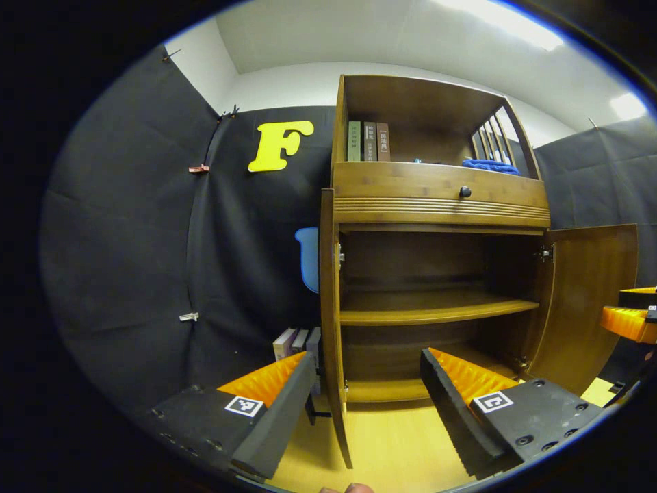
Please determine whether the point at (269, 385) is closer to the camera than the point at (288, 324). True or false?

true

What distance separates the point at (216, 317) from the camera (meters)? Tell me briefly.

The camera is 0.321 metres from the point at (216, 317).

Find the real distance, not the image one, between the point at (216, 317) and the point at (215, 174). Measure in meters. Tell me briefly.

Somewhere around 0.267 metres.

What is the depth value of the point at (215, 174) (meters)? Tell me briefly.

0.316 metres or so.

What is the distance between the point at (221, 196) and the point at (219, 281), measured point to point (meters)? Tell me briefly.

Somewhere around 0.150 metres.

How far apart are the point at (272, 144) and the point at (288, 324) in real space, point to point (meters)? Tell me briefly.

About 0.313 metres, straight-line.

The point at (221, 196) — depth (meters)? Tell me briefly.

Looks like 0.314 metres.

